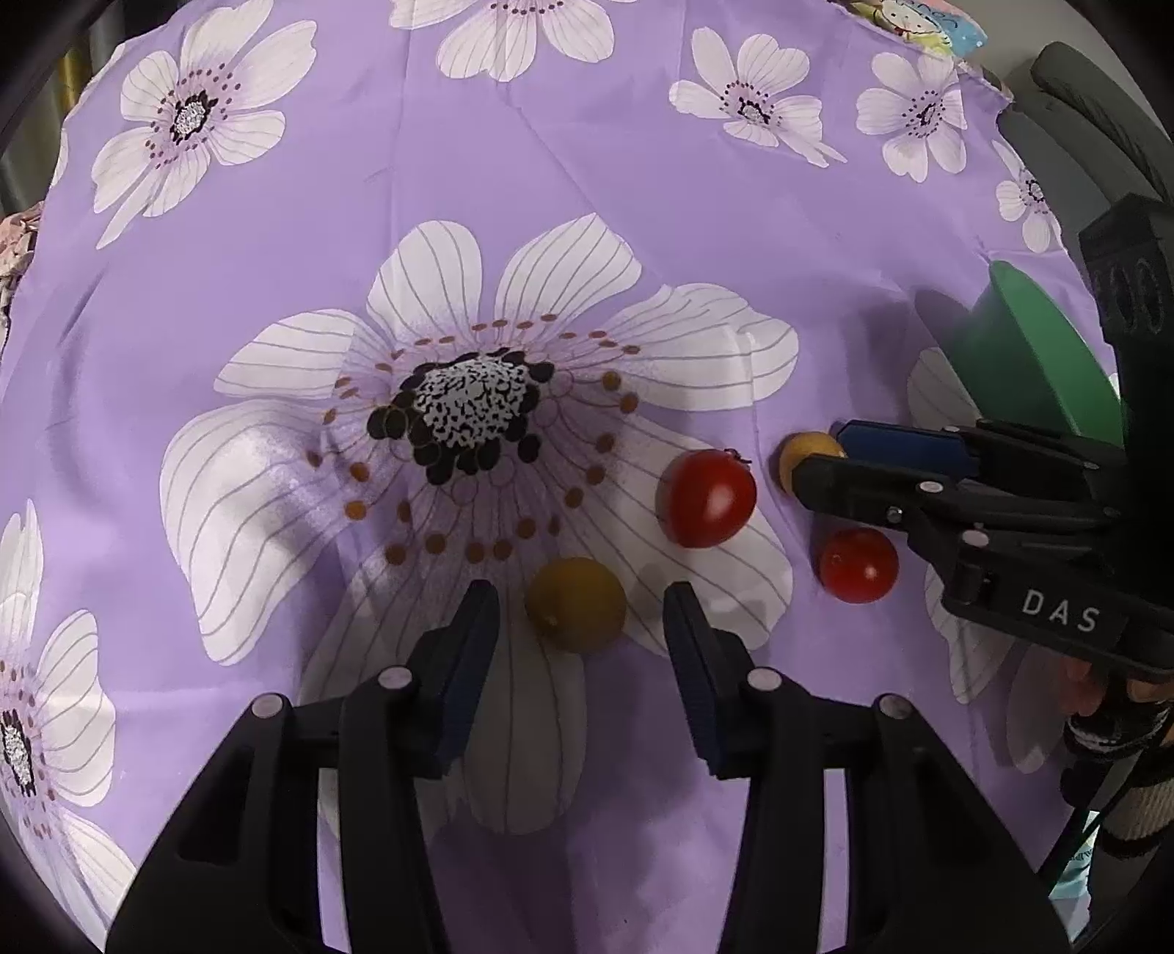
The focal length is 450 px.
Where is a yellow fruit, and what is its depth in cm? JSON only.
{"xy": [577, 606], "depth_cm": 10.8}
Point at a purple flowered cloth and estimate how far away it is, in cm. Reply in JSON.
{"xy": [588, 184], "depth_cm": 22.4}
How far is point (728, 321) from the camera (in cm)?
15.0
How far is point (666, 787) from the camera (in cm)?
10.7
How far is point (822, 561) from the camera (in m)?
0.137
